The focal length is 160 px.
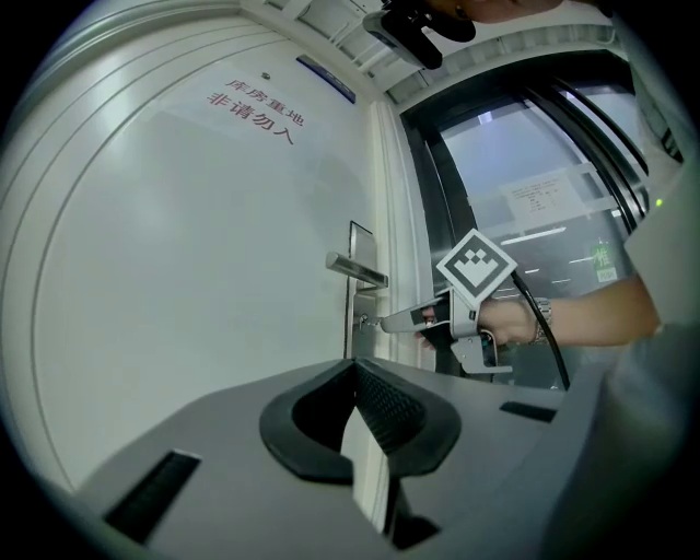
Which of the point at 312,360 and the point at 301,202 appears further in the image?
the point at 301,202

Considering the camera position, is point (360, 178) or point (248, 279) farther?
point (360, 178)

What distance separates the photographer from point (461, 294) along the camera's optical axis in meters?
0.158

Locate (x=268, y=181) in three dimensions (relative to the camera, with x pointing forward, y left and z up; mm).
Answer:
(207, 120, 144)

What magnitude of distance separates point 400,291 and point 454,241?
45.6 cm

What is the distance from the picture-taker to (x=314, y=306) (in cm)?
23.7

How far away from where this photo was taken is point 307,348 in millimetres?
217

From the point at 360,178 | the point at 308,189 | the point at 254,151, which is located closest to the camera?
the point at 254,151

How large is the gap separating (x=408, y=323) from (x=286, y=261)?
189 mm

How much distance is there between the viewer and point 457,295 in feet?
0.529

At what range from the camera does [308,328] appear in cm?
22.4

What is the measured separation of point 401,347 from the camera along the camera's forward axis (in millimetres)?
323

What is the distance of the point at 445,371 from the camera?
456 millimetres

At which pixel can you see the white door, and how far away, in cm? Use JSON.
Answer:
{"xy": [196, 275], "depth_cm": 13.4}

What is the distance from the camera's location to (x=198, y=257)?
0.137m

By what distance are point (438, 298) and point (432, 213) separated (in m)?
0.583

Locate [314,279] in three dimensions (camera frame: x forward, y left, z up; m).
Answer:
(0.245, 0.054, 0.000)

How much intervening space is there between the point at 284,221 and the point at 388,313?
25.2 centimetres
